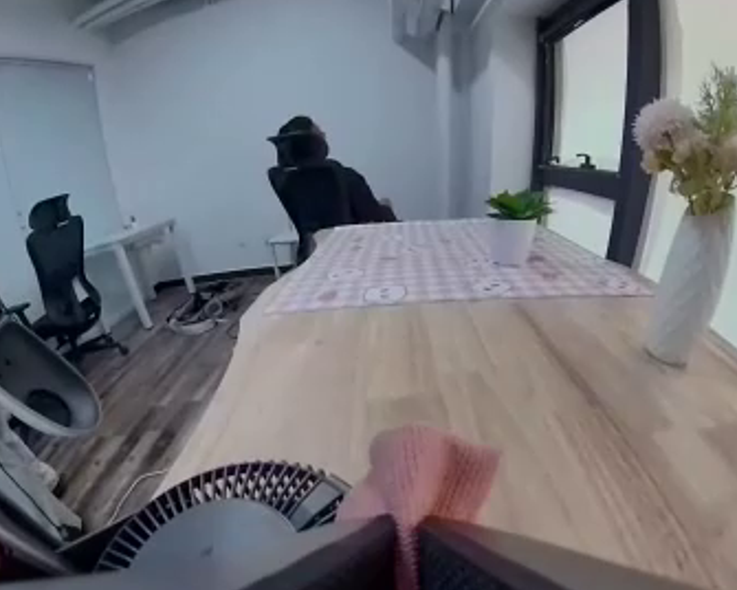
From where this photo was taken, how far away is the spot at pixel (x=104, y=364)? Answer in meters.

Roughly 2.17 m.

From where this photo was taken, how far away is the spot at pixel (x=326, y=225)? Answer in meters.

Roughly 1.87 m.

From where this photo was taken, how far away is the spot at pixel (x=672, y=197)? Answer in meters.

Roughly 0.86 m.

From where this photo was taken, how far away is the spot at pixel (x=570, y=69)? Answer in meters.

Roughly 1.47 m.

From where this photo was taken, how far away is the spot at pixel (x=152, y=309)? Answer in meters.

Roughly 3.10 m.

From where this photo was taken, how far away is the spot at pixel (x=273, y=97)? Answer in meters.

Roughly 2.84 m.

